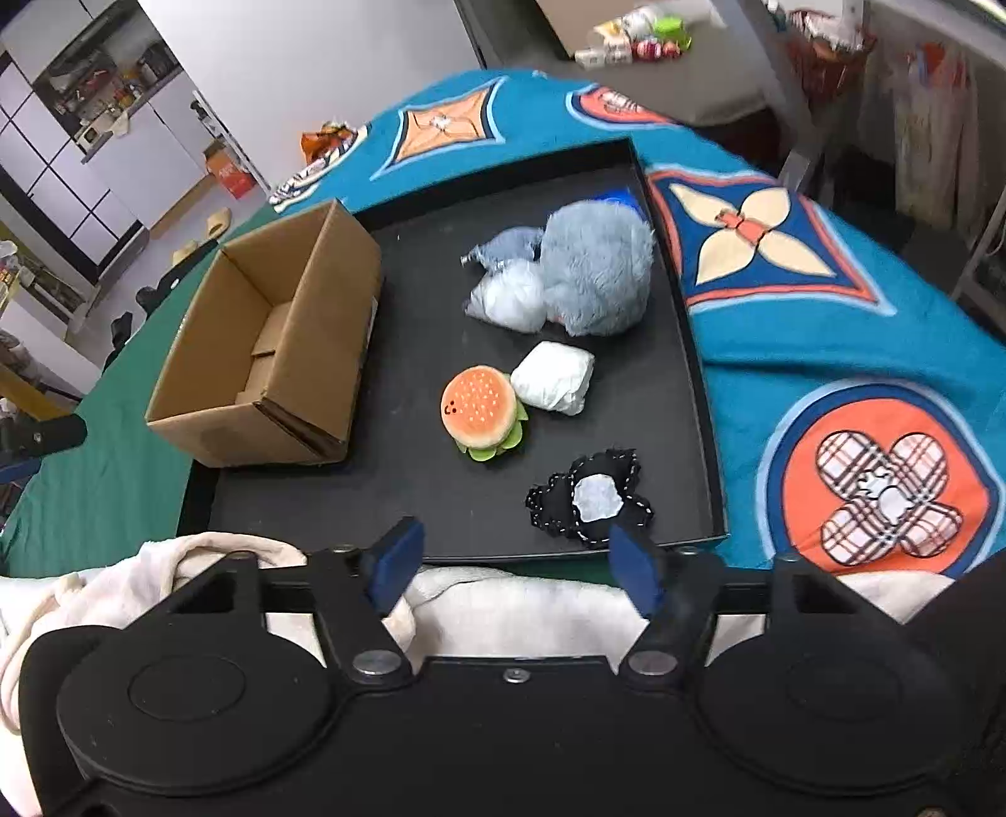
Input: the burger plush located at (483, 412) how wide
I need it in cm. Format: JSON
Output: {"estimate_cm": 4.7}
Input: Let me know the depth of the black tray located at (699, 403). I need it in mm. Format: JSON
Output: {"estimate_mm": 264}
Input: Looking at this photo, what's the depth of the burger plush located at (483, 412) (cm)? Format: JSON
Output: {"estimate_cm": 27.7}
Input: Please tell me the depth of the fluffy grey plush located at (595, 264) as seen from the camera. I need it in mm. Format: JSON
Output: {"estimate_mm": 255}
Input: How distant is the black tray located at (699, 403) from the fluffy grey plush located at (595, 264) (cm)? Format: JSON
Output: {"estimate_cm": 10.2}
